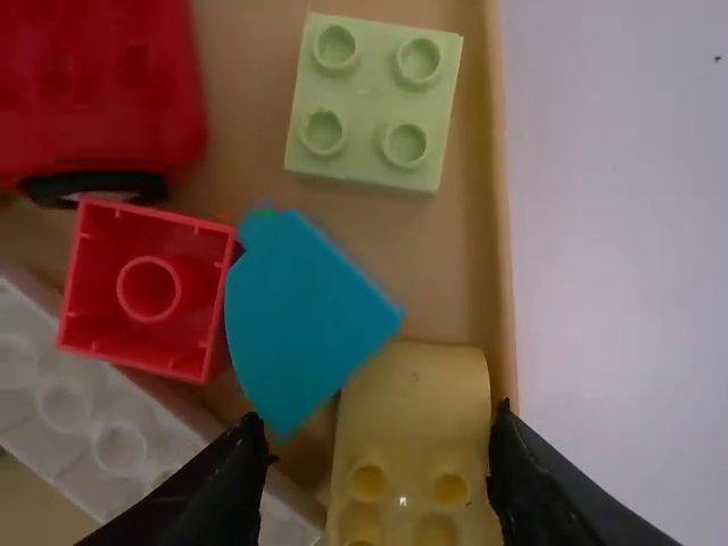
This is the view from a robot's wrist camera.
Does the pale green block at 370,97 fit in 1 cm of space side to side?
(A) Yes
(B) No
B
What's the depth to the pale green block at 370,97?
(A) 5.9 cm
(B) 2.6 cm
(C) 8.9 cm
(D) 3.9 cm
C
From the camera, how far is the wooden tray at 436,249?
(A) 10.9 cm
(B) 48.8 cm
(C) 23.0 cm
A
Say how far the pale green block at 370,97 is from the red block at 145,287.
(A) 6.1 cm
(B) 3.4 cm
A
